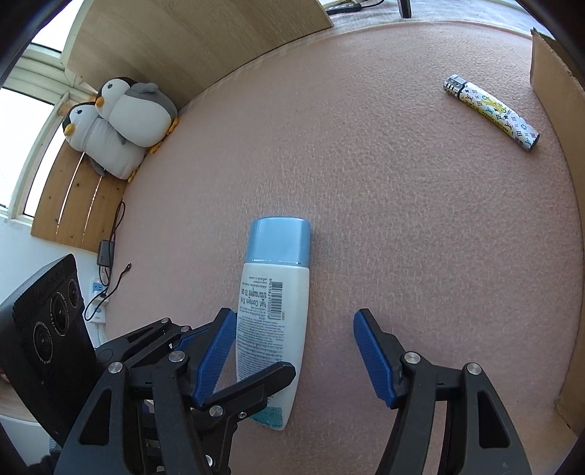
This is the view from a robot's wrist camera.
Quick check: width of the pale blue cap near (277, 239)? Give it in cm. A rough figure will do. 4 cm
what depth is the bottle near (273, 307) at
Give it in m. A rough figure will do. 0.13 m
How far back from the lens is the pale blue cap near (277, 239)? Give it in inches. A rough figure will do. 5 in
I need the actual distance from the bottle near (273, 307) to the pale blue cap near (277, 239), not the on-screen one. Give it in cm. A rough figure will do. 4 cm
